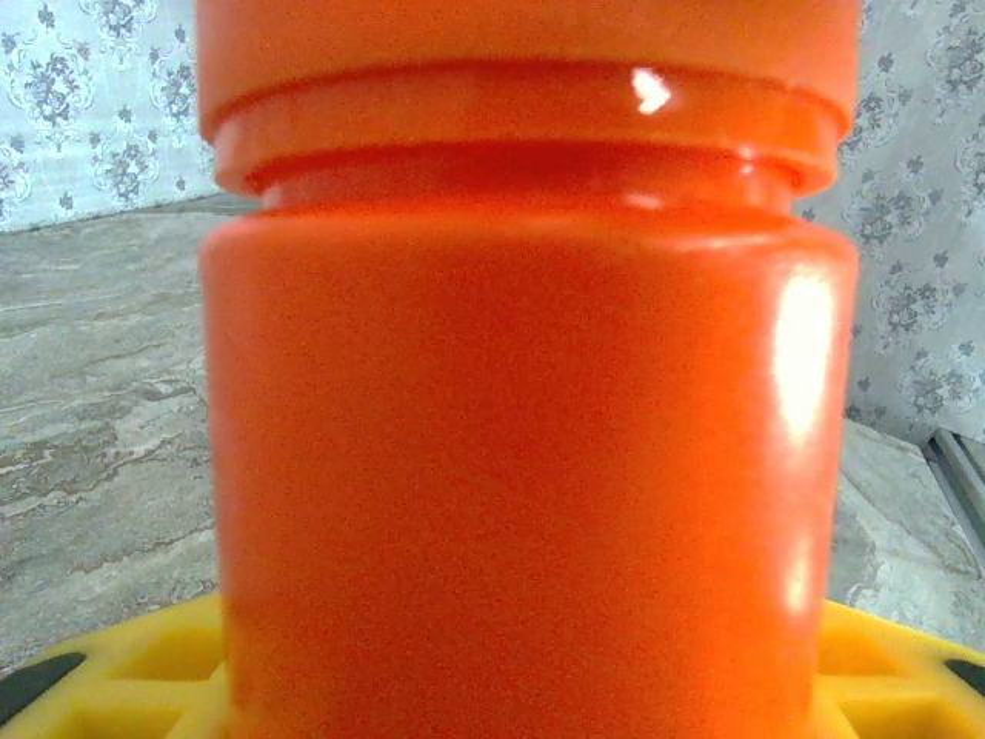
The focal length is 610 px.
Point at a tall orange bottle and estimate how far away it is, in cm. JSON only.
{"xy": [528, 316], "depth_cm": 4.3}
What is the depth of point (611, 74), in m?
0.043
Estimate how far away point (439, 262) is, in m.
0.043
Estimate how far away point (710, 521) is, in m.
0.047
